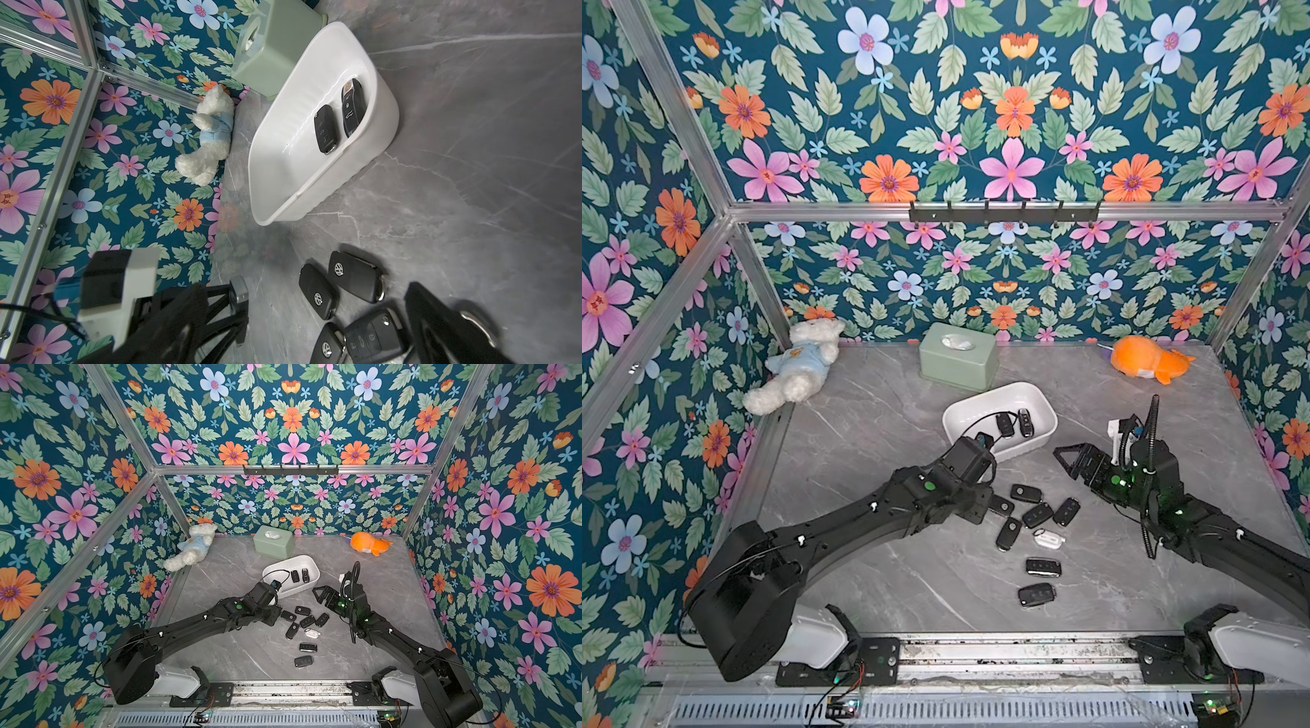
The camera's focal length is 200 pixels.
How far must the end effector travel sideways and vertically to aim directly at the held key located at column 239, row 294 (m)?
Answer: Left 0.066 m, down 0.116 m
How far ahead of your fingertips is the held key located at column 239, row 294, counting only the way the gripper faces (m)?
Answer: 0.081 m
